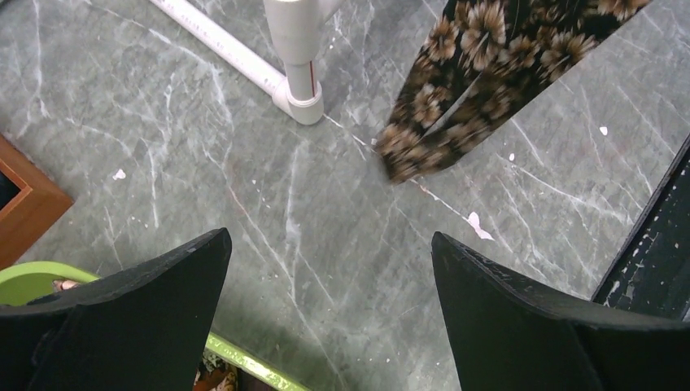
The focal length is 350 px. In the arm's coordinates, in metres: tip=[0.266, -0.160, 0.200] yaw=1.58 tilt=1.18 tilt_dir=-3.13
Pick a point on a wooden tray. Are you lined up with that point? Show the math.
Wooden tray: at (41, 203)
Spot straight below the gripper: (338, 275)
Offset right in the picture ≈ -0.266 m
Offset up in the picture ≈ 0.056 m
Picture right, in the arm's axes = (cos(yaw), sin(yaw)) = (cos(1.58), sin(1.58)) = (-0.009, 1.000)
Picture up, in the arm's axes = (-sin(yaw), cos(yaw)) = (-1.000, -0.009)
Move = offset right × picture right + offset up × picture up = -0.266 × (-0.009, 1.000) + 0.056 × (-1.000, -0.009) = (-0.054, -0.267) m
Goal = tip + move = (0.266, -0.160) + (-0.054, -0.267) = (0.212, -0.427) m
Distance to move = √((-0.054)² + (-0.267)²) = 0.272 m
Lined up (within 0.02 m)? 0.272 ≥ 0.02, so no
